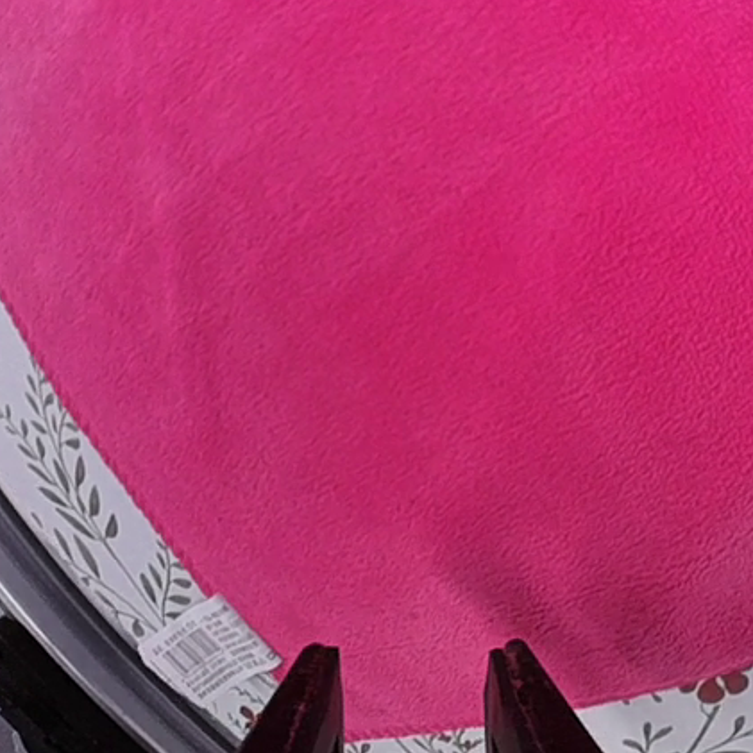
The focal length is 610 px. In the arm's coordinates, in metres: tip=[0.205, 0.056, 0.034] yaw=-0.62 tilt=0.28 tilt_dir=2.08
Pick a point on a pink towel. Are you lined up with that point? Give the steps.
Pink towel: pixel (496, 287)
Spot straight below the gripper: (446, 569)
Error right in the picture ≈ 0.008 m
Error up in the picture ≈ 0.059 m
Picture right, in the arm's axes = (cos(yaw), sin(yaw)) = (cos(-0.62), sin(-0.62)) = (0.814, -0.581)
Picture up, in the arm's axes = (-sin(yaw), cos(yaw)) = (0.581, 0.814)
Move = error right * picture right + error up * picture up = 0.008 * (0.814, -0.581) + 0.059 * (0.581, 0.814) = (0.041, 0.043) m
New position = tip + move = (0.205, 0.056) + (0.041, 0.043) = (0.246, 0.099) m
Length of the move = sqrt(0.041^2 + 0.043^2) = 0.059 m
Lined up (within 0.02 m)? 0.059 >= 0.02, so no
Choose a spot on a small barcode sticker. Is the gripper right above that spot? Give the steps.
Small barcode sticker: pixel (201, 653)
Spot straight below the gripper: (446, 569)
Error right in the picture ≈ -0.069 m
Error up in the picture ≈ -0.046 m
Picture right, in the arm's axes = (cos(yaw), sin(yaw)) = (cos(-0.62), sin(-0.62)) = (0.814, -0.581)
Picture up, in the arm's axes = (-sin(yaw), cos(yaw)) = (0.581, 0.814)
Move = error right * picture right + error up * picture up = -0.069 * (0.814, -0.581) + (-0.046) * (0.581, 0.814) = (-0.083, 0.003) m
New position = tip + move = (0.205, 0.056) + (-0.083, 0.003) = (0.122, 0.059) m
Length of the move = sqrt((-0.083)^2 + 0.003^2) = 0.083 m
Lined up (within 0.02 m)? 0.083 >= 0.02, so no
